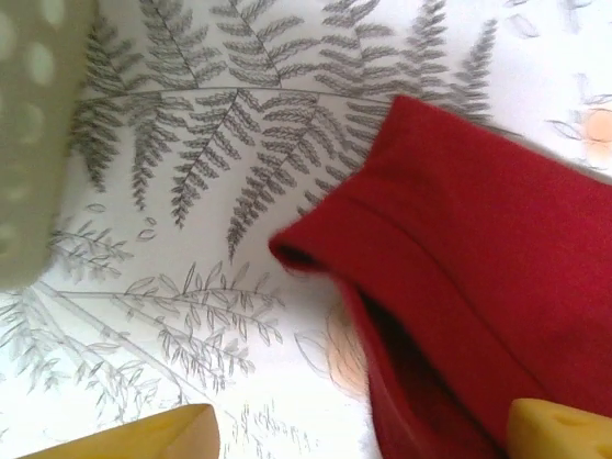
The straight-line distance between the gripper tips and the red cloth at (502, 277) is 0.058 meters.
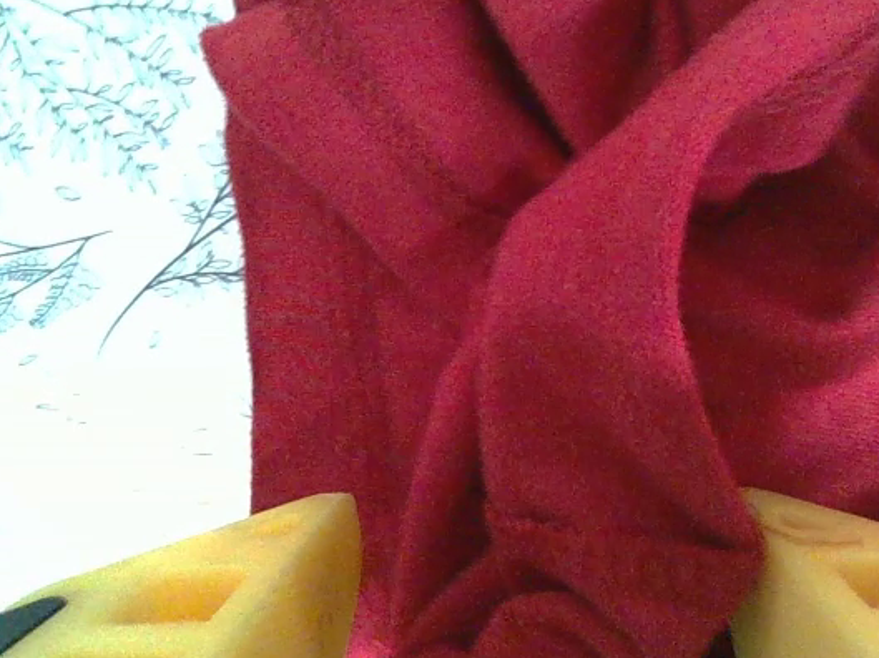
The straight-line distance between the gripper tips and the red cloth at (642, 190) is 0.050 meters.
